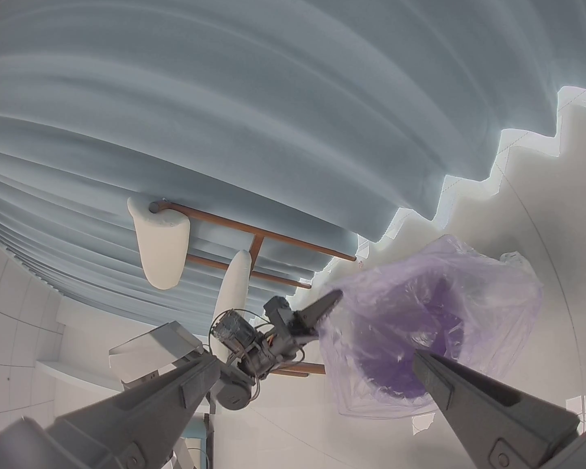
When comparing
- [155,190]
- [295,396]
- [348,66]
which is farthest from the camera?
[295,396]

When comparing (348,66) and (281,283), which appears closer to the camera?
(348,66)

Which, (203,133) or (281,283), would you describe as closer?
(203,133)

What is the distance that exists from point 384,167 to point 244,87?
1.019ft

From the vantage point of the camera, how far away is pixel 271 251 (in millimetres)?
853

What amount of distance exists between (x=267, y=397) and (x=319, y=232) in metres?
1.099

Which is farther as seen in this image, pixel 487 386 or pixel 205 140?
pixel 205 140

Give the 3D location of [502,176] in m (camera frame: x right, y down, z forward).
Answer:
(0.503, -0.159, 0.362)

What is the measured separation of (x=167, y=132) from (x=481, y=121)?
675 mm

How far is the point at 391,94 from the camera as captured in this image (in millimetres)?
305

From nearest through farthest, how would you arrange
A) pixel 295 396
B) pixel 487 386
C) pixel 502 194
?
pixel 487 386 < pixel 502 194 < pixel 295 396

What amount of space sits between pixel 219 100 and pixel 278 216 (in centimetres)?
38.9

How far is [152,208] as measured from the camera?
48.7 centimetres

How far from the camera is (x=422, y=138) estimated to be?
1.289 feet

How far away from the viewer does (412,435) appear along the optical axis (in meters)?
0.322

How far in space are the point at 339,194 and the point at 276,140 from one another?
0.221 meters

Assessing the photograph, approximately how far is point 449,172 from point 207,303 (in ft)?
4.889

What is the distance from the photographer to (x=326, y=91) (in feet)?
1.175

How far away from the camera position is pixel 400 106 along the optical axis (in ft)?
1.074

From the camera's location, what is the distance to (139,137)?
0.407 m

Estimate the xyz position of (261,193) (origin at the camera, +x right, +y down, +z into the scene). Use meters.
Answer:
(-0.078, -0.102, 0.530)

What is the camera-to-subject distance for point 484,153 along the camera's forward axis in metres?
0.339

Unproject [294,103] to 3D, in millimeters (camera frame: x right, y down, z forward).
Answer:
(-2, -230, 344)
